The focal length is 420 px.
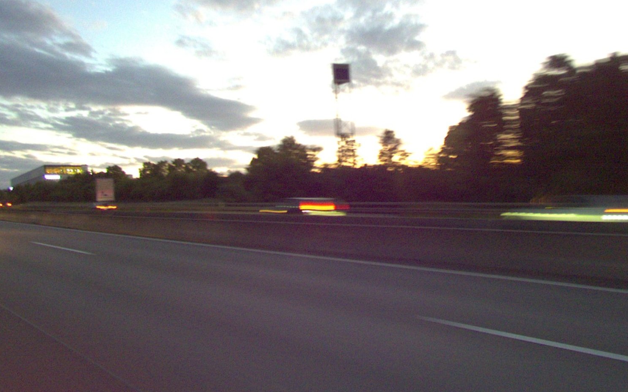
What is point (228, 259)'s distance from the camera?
447 inches

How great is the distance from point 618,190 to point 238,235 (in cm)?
2734

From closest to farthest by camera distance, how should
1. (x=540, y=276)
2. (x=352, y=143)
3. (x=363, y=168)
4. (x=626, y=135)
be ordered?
(x=540, y=276) < (x=626, y=135) < (x=363, y=168) < (x=352, y=143)

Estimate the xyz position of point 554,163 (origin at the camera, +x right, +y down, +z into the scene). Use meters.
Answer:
(17.73, -2.35, 30.42)

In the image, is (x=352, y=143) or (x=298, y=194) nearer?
(x=298, y=194)

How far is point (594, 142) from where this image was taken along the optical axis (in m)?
28.4

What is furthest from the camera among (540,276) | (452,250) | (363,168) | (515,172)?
(363,168)

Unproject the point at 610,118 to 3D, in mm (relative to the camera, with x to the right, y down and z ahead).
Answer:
(20549, -5247, 28416)

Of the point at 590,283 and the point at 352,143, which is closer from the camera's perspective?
the point at 590,283

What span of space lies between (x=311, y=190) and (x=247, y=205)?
40.0 feet

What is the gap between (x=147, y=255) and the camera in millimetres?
12689

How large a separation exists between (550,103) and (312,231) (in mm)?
26417

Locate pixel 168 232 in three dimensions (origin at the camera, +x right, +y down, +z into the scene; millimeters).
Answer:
(-6199, 1517, 18374)

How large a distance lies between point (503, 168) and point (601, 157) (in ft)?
25.6

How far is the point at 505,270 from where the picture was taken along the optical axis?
8.46 meters

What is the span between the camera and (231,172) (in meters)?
79.9

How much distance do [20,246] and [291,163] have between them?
135 feet

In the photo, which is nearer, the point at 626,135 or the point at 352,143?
the point at 626,135

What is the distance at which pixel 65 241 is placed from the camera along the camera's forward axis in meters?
18.5

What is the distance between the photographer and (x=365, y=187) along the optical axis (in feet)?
193

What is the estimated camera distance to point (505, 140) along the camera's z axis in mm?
33775

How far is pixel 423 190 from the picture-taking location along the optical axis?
38.4 metres

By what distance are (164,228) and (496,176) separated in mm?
26248
